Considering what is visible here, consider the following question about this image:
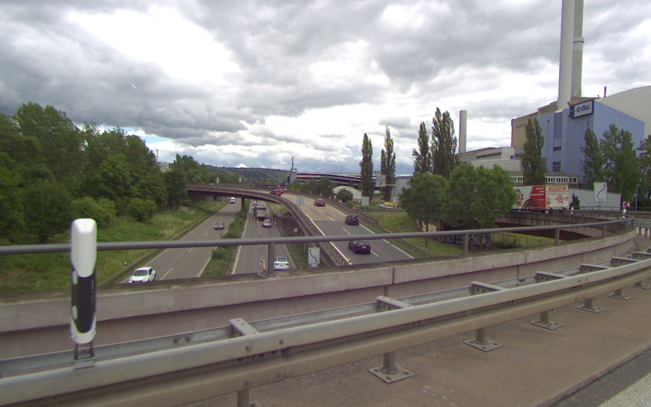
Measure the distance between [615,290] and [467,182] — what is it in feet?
118

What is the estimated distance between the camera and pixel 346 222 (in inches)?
2485

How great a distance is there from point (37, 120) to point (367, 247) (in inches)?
2575

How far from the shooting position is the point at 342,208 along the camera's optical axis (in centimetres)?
8006

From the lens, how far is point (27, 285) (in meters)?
34.5

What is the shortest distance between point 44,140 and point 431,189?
6734cm

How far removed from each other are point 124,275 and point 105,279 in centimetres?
317

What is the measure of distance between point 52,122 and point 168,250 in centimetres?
3903

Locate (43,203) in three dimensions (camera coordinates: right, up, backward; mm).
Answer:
(-33526, 54, -47461)

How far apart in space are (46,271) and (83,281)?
3408 millimetres

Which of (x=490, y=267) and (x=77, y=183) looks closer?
(x=490, y=267)

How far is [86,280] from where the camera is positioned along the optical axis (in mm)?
39237

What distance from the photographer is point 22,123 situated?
68.3 m

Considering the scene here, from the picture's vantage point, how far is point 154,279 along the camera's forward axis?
133ft

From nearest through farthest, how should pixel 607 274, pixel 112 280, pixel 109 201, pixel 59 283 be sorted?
pixel 607 274
pixel 59 283
pixel 112 280
pixel 109 201

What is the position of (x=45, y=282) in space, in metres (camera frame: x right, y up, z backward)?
(-24.77, -6.72, -35.40)

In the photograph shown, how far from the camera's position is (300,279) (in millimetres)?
42577

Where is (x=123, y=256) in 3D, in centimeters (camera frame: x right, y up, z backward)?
(-2502, -629, -4992)

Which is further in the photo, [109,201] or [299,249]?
[109,201]

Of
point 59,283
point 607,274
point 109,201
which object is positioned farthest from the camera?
point 109,201

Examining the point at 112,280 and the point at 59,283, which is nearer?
the point at 59,283

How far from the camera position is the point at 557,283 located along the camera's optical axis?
179 inches

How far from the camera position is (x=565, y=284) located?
473 cm
